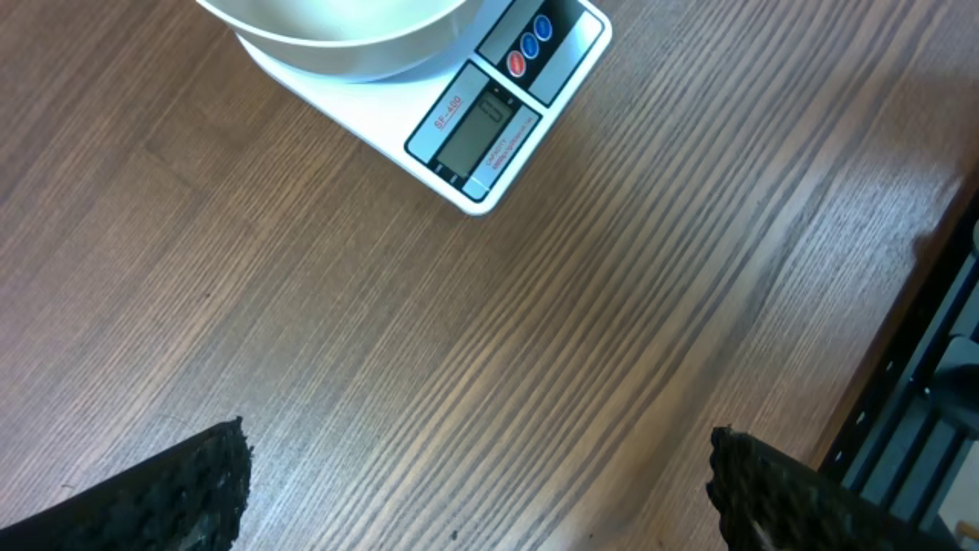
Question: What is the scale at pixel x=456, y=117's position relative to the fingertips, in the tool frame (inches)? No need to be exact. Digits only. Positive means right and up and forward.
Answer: (-1, 1, 9)

